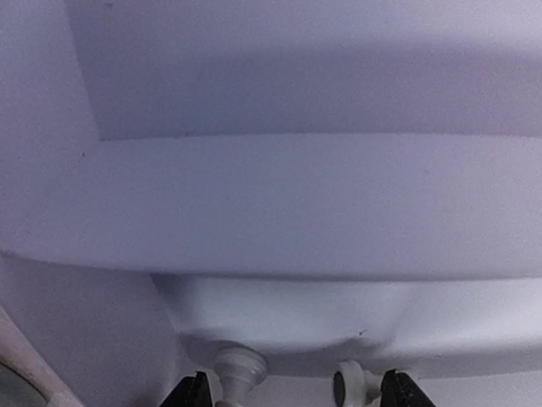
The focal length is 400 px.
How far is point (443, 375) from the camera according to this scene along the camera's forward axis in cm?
11.1

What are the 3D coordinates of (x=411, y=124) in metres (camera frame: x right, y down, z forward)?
(0.024, -0.014, 0.065)

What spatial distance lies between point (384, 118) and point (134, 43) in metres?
0.045

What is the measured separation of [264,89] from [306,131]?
0.010 meters

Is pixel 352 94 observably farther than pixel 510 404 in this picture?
No

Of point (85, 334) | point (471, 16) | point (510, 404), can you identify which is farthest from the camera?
point (510, 404)

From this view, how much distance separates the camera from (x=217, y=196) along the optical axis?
62 millimetres

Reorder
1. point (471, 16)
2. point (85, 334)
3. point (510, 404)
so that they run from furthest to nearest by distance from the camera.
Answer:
point (510, 404), point (85, 334), point (471, 16)

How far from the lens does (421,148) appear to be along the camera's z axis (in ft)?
0.211

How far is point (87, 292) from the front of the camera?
74 mm

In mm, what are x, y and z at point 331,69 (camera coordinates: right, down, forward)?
(9, -21, 60)

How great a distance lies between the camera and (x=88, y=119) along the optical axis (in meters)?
0.070

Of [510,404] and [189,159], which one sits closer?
[189,159]

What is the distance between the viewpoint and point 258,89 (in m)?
0.064

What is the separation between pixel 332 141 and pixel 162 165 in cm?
3.0

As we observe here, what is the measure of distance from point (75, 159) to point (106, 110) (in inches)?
0.44

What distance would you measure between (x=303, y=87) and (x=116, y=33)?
0.111 feet

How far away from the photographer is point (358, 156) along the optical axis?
0.064 metres

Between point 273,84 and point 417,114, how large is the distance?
25 mm

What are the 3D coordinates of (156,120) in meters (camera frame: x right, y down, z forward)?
(-0.021, -0.015, 0.071)

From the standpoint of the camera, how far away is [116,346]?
0.265ft

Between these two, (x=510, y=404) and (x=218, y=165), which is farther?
(x=510, y=404)

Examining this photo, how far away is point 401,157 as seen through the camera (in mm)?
63
